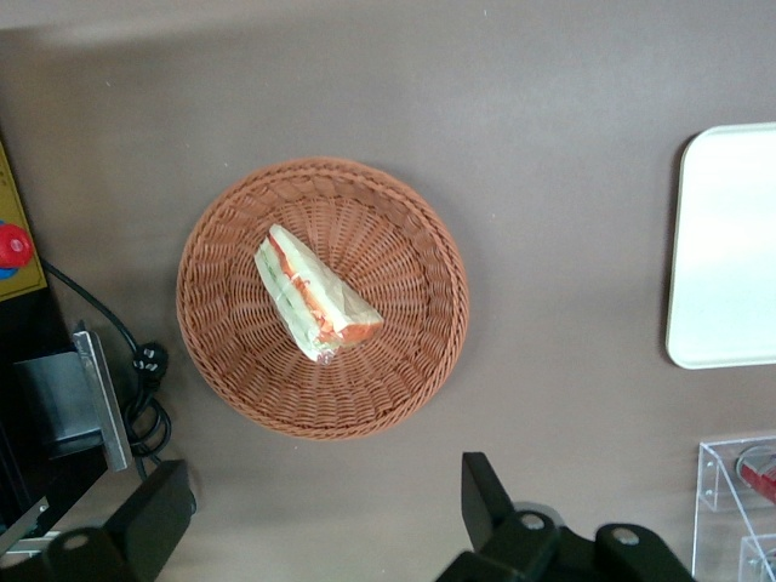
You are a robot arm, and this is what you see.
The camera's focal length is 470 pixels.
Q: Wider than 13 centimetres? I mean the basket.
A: yes
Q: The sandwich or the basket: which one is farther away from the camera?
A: basket
